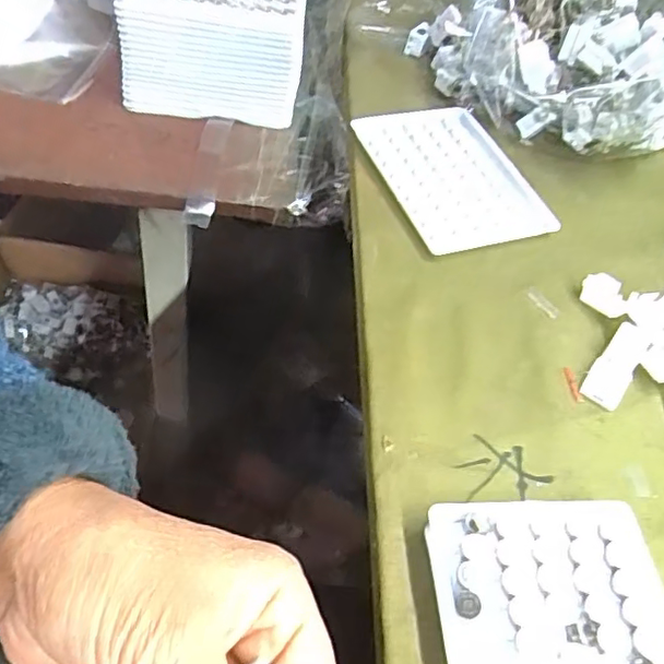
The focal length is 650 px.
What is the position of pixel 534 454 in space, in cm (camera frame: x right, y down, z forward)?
(9.9, 6.0, 31.7)

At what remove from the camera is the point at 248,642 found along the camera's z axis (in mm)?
206

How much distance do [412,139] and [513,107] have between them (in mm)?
75

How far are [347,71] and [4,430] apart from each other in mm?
408

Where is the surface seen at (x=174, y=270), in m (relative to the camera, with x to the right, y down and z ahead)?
(-0.145, -0.057, 0.596)

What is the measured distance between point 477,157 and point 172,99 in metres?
0.231

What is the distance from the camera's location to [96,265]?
3.119ft

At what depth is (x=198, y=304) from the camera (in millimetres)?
1322

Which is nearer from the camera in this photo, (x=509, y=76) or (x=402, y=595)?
(x=402, y=595)

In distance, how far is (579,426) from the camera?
0.331 m

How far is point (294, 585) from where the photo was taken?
21.3cm

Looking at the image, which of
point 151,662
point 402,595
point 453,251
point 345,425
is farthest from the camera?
point 345,425

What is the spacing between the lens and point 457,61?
0.485 metres

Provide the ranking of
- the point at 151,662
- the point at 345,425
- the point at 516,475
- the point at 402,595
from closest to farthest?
the point at 151,662, the point at 402,595, the point at 516,475, the point at 345,425

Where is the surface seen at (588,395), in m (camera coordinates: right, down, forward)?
(0.134, 0.033, 0.341)

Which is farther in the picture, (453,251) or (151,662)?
(453,251)

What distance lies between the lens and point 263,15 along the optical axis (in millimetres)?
451

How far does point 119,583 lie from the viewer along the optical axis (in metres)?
0.182

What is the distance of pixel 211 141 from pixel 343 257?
753 millimetres

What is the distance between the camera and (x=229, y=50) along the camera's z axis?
46.2 cm

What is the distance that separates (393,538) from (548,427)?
0.103 meters

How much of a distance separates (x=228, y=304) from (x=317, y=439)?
0.435 m
